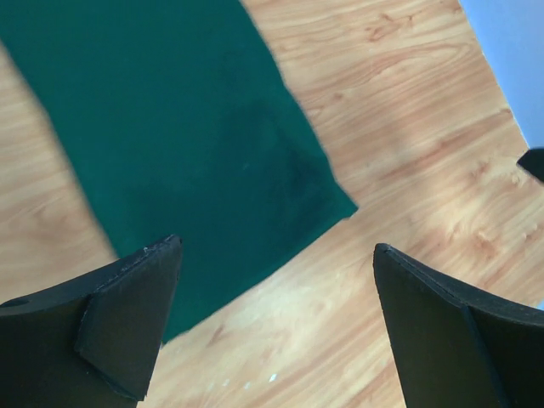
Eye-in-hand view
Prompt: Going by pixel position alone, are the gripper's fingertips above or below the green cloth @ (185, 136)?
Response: below

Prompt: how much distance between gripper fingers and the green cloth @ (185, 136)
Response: approx. 0.162 meters

